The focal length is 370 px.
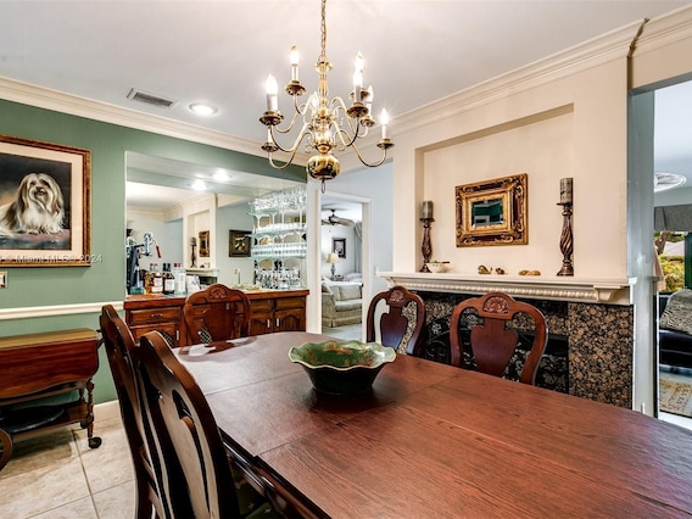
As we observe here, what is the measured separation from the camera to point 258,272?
4.72 meters

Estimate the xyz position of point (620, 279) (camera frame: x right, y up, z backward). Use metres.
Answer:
(1.53, -0.11, -2.09)

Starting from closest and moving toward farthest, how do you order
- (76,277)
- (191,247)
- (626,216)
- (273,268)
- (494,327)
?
(494,327) → (626,216) → (76,277) → (273,268) → (191,247)

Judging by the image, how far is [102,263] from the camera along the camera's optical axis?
9.73 feet

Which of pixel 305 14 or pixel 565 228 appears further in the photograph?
pixel 565 228

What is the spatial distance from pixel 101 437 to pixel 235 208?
4.22 m

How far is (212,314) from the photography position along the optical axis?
2.44 meters

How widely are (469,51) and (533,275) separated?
5.02 ft

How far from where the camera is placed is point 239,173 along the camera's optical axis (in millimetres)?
3921

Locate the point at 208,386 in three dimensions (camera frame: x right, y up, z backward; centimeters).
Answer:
(-54, -50, -141)

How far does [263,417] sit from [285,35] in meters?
2.01

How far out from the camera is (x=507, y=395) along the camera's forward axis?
1340 millimetres

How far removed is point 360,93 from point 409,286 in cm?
200

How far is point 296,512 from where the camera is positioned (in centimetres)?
78

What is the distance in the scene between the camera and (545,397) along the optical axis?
1.32m

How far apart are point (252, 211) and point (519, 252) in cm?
329

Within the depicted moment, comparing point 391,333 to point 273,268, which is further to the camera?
point 273,268

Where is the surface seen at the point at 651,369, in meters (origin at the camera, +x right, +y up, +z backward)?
(2.08, -0.75, -2.56)

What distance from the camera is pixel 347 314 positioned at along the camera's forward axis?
288 inches

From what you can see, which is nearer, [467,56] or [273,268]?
[467,56]

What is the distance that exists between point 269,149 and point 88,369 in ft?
6.54

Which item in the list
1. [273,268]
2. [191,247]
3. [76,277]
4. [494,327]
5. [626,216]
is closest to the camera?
[494,327]

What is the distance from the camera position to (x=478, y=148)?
10.0 feet
